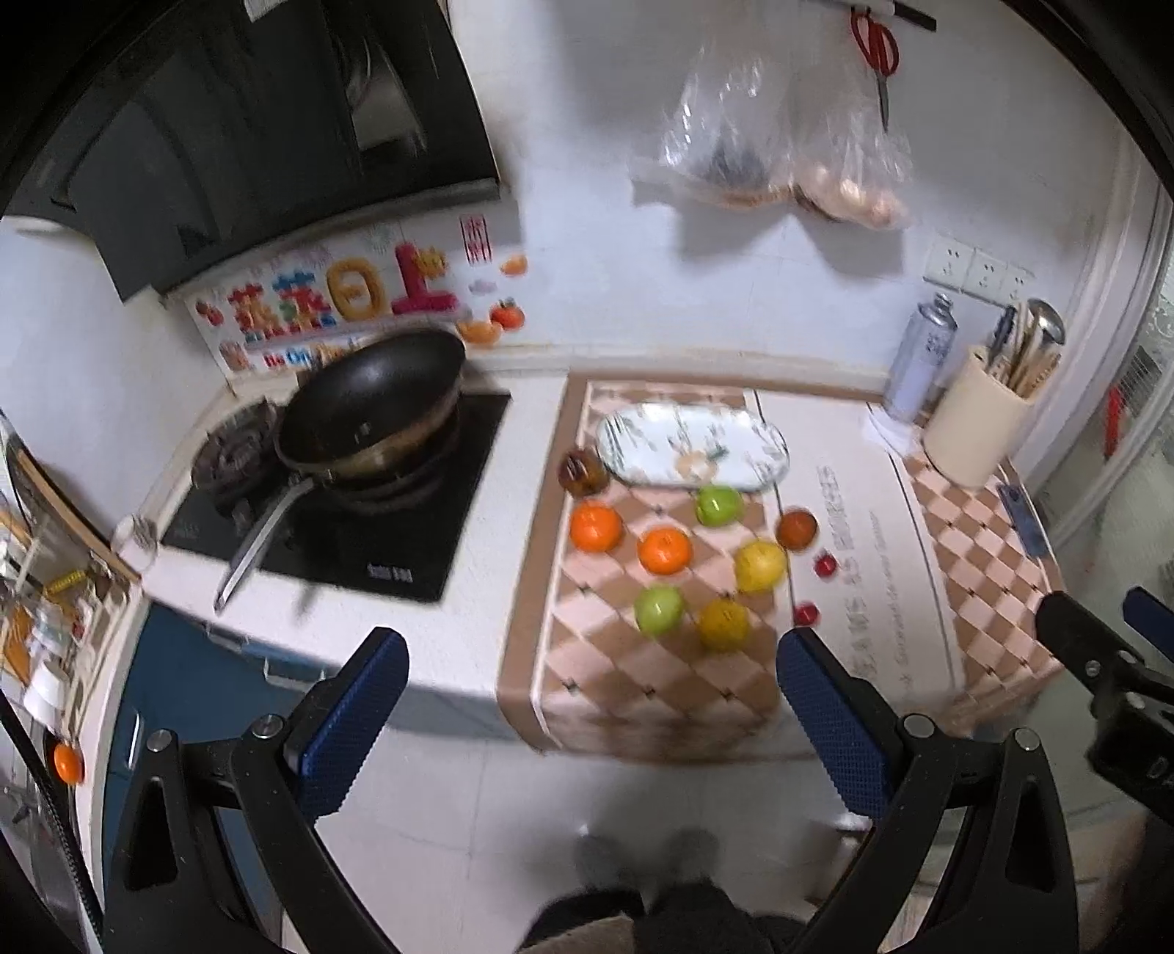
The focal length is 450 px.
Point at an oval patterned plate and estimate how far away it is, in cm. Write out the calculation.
Pixel: (764, 456)
Edges: (595, 441), (787, 451)
Size in the image = √((787 - 595)² + (451 - 441)²) = 192 px
Real size ≈ 28.4 cm
Depth = focal length · real size / size in the image = 450 · 28.4 / 192 = 66.6 cm
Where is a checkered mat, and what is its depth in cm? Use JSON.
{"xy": [610, 683], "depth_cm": 45.3}
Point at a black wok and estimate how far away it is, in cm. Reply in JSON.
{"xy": [371, 412], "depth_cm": 66.8}
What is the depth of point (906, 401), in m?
0.643
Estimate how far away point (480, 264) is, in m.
0.647
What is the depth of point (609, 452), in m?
0.637
